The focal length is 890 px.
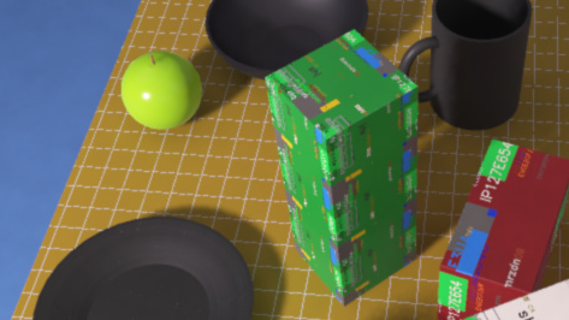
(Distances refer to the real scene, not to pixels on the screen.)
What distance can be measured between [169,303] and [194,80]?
8.26 inches

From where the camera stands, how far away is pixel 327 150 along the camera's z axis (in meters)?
0.554

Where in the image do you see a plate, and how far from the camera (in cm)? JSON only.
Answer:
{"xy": [142, 313], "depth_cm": 71.2}

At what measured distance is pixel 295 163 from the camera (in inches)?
24.44

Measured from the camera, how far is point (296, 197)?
66.1cm

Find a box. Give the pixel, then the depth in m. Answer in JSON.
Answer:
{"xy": [504, 231], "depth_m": 0.635}

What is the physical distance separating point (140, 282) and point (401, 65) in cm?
28.2

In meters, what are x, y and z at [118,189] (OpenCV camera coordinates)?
(-0.146, 0.026, 0.802)

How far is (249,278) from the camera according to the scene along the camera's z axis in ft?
2.309

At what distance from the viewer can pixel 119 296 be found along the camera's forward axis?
72.5cm

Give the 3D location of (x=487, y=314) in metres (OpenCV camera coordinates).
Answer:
(0.107, 0.082, 0.463)

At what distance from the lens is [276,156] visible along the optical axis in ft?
2.644

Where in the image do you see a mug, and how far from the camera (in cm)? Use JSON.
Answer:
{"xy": [469, 66], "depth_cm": 74.2}

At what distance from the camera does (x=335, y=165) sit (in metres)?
0.568

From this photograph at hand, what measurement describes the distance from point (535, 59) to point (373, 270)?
29.8cm

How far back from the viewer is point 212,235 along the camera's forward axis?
73.6 centimetres
